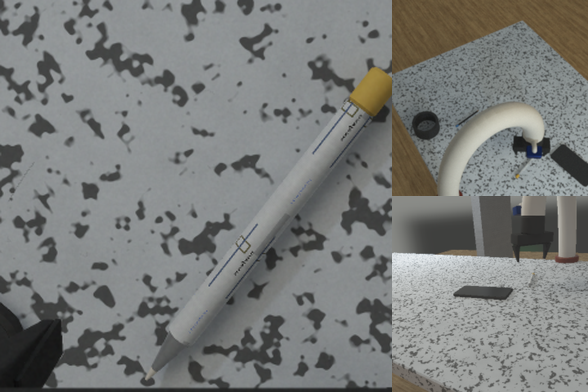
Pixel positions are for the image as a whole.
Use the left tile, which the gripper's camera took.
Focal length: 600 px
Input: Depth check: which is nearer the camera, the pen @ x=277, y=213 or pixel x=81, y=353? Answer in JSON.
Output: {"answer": "pen @ x=277, y=213"}
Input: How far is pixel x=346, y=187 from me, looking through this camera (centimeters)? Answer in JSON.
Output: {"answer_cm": 19.2}
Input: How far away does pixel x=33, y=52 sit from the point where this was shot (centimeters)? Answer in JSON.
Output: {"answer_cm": 19.6}
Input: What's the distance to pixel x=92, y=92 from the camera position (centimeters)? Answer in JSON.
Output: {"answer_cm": 19.6}
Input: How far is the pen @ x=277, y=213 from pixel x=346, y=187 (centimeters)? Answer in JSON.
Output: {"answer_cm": 2.5}
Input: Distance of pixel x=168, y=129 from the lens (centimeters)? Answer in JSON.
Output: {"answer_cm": 19.6}
